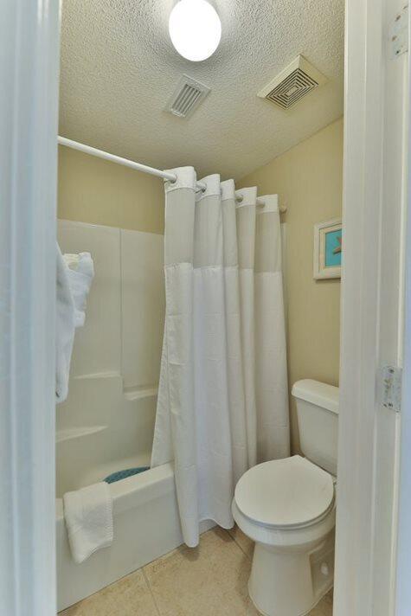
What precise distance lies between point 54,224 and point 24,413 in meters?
0.25

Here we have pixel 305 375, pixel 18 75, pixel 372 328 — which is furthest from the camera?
pixel 305 375

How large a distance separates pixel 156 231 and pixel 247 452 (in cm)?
156

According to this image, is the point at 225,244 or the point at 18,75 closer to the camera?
the point at 18,75

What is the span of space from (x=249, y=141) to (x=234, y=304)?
946 millimetres

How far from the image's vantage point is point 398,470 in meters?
0.54

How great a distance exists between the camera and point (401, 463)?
0.53m

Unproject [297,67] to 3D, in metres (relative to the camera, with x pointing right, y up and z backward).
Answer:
(0.36, 0.96, -1.03)

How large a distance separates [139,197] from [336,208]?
1.28 meters

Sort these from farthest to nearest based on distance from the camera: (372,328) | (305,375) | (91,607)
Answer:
(305,375), (91,607), (372,328)

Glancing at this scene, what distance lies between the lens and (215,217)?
1.38 metres

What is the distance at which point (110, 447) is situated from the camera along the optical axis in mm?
1650

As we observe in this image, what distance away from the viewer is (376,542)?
567mm

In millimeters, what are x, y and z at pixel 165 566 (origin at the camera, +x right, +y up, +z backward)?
(-185, -1197, -1207)

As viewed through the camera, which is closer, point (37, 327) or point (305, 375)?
point (37, 327)

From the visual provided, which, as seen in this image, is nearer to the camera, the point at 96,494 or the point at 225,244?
the point at 96,494

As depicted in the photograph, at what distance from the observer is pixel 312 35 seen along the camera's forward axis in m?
0.93

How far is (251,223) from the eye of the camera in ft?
4.95

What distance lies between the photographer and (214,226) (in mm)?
1381

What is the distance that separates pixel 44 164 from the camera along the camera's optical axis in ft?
1.10

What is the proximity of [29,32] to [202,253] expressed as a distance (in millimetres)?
1107

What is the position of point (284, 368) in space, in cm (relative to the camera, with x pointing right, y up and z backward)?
(47, -37, -156)

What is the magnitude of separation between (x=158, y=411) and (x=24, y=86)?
1.39 metres
